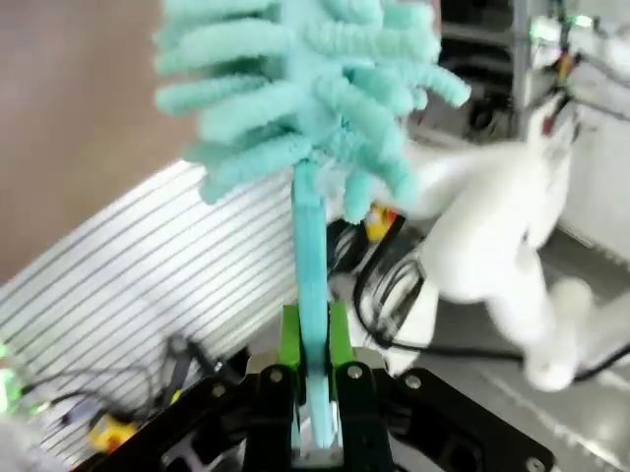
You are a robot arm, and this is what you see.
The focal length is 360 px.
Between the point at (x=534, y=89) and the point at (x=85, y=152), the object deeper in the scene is the point at (x=534, y=89).
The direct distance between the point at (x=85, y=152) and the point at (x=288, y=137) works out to 295 mm.
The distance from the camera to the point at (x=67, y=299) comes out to 469 mm.
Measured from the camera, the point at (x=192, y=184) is 538 mm away.
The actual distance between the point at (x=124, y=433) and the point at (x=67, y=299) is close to 319 mm.
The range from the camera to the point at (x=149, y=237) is 529 mm.
